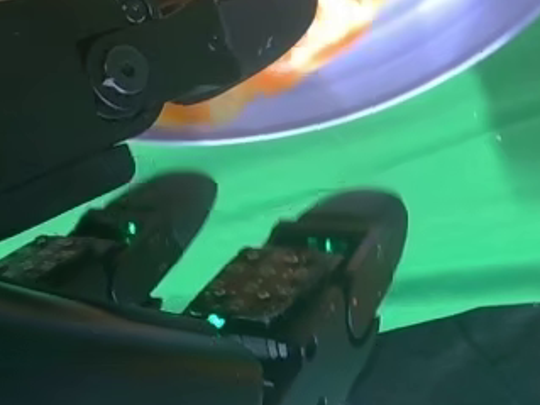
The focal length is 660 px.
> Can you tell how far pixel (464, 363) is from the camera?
720 millimeters
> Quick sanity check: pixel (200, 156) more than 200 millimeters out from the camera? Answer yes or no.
Yes
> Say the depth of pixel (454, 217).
319 millimeters
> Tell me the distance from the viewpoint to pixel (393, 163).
272 millimeters
